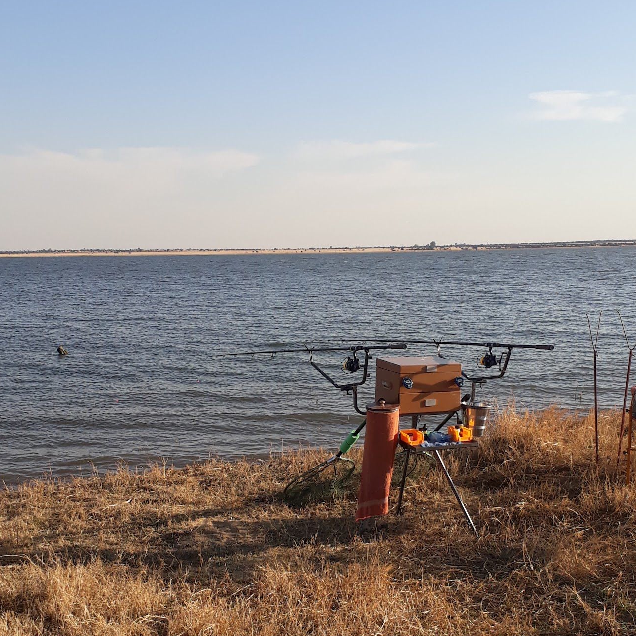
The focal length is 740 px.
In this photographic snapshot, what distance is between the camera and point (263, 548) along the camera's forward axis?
5.84 metres

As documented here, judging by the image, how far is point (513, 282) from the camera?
66.0m

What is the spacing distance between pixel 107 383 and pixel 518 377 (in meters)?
10.4

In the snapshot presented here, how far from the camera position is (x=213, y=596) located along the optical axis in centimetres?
467

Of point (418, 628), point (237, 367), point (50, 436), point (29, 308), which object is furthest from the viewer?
point (29, 308)

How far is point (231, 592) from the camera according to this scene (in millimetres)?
4753

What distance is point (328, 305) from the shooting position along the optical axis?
45.8 metres

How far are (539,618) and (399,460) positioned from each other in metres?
3.33

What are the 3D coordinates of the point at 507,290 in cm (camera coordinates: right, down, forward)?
(1411, -199, 5488)

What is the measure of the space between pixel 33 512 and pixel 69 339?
75.8 feet

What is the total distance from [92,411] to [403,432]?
37.0 feet

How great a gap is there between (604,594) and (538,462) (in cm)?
281

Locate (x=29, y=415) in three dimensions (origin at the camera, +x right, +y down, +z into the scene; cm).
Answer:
(-592, 203, 1547)

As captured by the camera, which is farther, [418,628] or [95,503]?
[95,503]

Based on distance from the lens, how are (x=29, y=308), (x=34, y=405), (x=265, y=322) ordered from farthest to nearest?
(x=29, y=308) → (x=265, y=322) → (x=34, y=405)

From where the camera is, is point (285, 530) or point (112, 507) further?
point (112, 507)

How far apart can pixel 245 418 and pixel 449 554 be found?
31.9 feet

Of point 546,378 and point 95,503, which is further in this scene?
point 546,378

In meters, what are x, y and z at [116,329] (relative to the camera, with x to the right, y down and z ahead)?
(-8.77, 0.57, 33.01)

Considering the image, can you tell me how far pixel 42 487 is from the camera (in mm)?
8769

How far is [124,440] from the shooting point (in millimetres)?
13254

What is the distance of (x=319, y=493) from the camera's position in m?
7.13

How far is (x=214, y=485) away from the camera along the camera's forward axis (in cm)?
840
